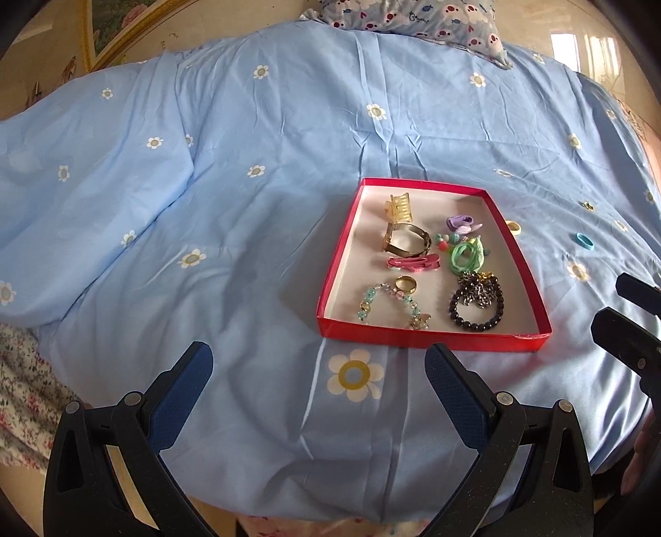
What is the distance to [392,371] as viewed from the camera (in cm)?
18.5

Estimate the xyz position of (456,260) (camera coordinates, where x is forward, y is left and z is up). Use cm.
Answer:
(25.7, -15.5, 1.3)

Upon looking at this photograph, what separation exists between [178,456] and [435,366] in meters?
0.229

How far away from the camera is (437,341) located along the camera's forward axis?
7.04 inches

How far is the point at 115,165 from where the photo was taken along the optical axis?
0.467 m

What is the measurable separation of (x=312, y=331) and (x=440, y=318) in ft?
0.388

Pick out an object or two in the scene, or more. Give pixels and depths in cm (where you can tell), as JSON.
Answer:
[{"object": "gold ring", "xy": [405, 284]}, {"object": "dark bead bracelet", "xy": [476, 308]}, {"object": "red tray", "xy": [434, 336], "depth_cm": 17.5}, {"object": "gold bangle", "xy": [407, 239]}, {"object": "pink clip", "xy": [413, 263], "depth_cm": 25.8}, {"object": "green hair tie", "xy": [467, 255]}]

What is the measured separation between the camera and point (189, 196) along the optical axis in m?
0.592

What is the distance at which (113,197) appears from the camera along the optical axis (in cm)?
44.5

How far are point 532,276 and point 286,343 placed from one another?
25.5 cm

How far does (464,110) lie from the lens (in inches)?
18.38

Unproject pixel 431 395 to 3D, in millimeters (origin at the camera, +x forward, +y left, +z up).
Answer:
(160, -84, -92)

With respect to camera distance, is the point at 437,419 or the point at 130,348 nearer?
the point at 437,419

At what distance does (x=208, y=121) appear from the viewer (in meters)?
0.605

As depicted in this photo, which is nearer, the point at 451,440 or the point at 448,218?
the point at 451,440

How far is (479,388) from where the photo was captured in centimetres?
6.9

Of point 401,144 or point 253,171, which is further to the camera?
point 253,171

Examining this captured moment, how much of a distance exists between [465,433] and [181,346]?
283mm
